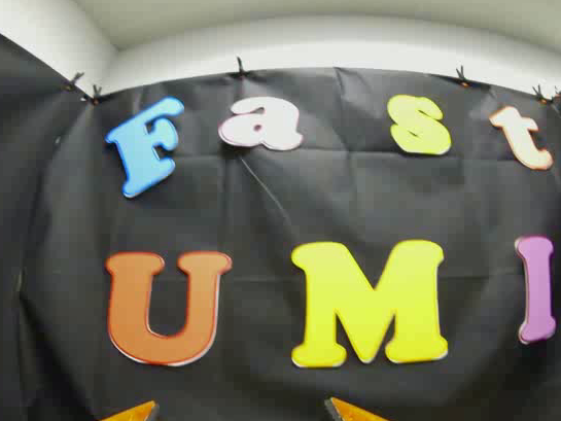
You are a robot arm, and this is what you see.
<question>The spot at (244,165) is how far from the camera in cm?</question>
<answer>Roughly 86.2 cm from the viewpoint.</answer>
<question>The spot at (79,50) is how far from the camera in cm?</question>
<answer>Roughly 182.6 cm from the viewpoint.</answer>
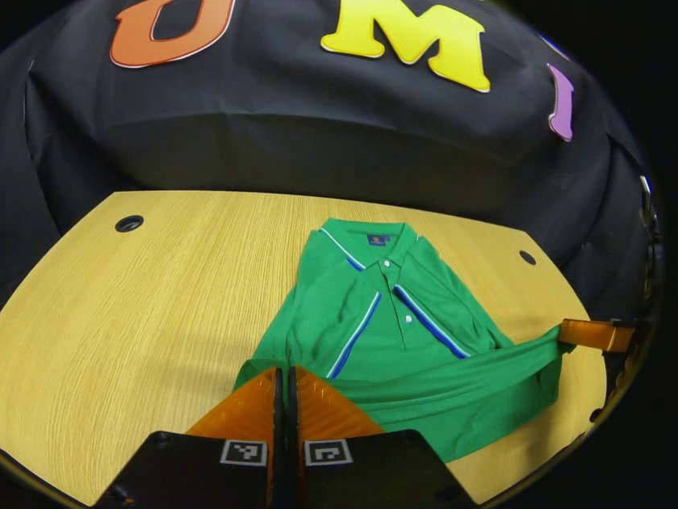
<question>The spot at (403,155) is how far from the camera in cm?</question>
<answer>Roughly 43.4 cm from the viewpoint.</answer>
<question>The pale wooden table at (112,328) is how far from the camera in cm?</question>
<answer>Roughly 17.6 cm from the viewpoint.</answer>
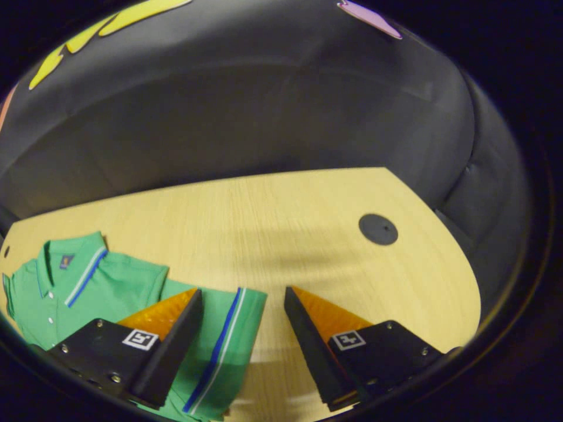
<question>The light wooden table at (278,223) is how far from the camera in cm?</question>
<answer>Roughly 19.5 cm from the viewpoint.</answer>
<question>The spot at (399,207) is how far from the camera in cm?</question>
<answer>Roughly 22.9 cm from the viewpoint.</answer>
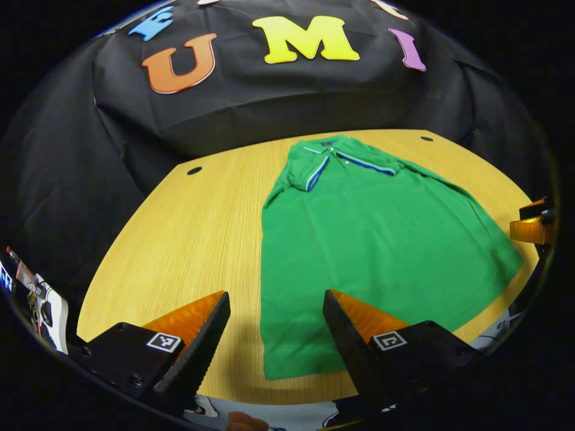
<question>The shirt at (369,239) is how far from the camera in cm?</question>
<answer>Roughly 22.1 cm from the viewpoint.</answer>
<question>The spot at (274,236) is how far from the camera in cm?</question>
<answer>Roughly 25.4 cm from the viewpoint.</answer>
